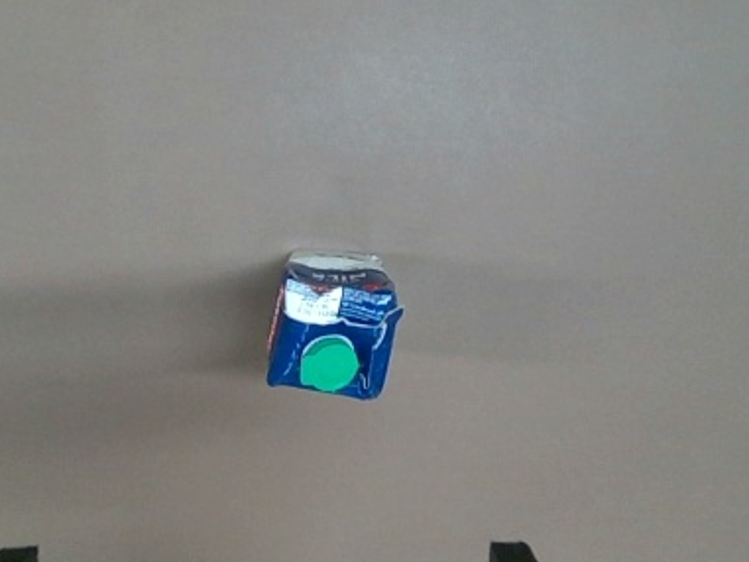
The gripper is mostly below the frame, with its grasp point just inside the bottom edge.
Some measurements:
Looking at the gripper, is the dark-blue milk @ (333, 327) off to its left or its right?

Right.

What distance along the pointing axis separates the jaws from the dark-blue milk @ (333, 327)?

0.272 metres.

